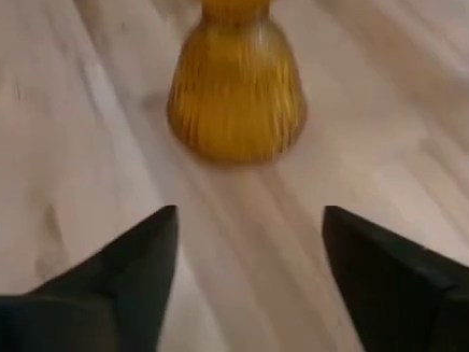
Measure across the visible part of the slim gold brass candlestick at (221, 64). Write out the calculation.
Actual size: about 5.2 cm
Edges: (178, 64), (295, 64)
Apparent size = 295 - 178 = 117 px
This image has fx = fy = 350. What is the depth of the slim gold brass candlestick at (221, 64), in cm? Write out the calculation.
Depth = focal length * actual size / apparent size = 350 * 5.2 / 117 = 15.6 cm
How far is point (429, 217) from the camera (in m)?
0.157
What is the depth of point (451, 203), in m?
0.160
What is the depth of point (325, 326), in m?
0.139
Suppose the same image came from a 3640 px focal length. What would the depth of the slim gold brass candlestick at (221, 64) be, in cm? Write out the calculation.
Depth = focal length * actual size / apparent size = 3640 * 5.2 / 117 = 161.8 cm
